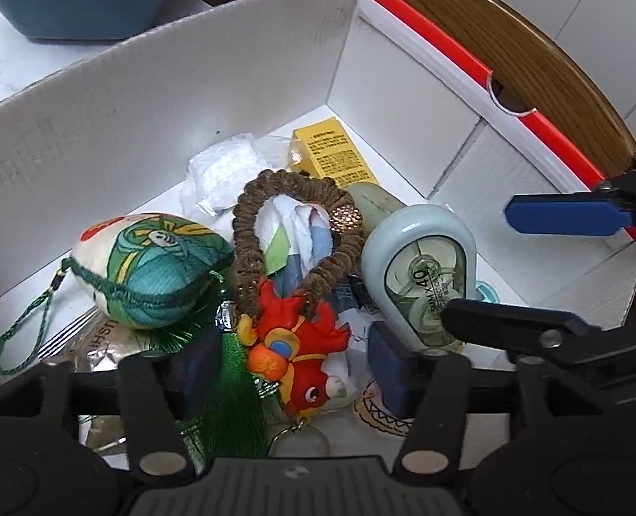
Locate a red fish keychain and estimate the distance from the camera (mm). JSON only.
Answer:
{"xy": [296, 353], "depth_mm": 164}

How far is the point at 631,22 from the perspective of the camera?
1.127 m

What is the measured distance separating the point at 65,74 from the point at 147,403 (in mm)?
134

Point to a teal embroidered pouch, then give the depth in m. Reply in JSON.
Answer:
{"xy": [147, 266], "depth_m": 0.145}

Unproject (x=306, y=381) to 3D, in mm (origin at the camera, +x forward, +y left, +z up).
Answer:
(166, 4, -47)

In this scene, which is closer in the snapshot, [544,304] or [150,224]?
[150,224]

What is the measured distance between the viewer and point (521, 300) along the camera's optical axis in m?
0.272

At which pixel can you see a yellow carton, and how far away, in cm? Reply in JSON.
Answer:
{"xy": [333, 157], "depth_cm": 24.9}

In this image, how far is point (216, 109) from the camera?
0.754ft

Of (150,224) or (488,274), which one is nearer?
(150,224)

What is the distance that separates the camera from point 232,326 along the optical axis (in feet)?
0.558

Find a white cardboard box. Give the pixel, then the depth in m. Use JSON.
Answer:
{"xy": [157, 108], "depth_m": 0.196}

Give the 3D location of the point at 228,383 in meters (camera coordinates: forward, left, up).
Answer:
(0.163, 0.034, -0.048)

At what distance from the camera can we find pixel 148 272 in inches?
5.66

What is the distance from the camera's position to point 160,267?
5.76 inches

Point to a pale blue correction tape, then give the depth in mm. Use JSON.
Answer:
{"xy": [422, 276], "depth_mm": 193}

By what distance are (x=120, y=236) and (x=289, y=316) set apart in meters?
0.070

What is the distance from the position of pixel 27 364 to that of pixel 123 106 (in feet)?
0.454

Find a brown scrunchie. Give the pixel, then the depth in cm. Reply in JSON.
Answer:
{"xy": [293, 239], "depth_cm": 19.3}

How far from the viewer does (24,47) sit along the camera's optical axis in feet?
0.925

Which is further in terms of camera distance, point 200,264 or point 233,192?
point 233,192

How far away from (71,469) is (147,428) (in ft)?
0.060

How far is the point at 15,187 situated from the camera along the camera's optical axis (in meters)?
0.161
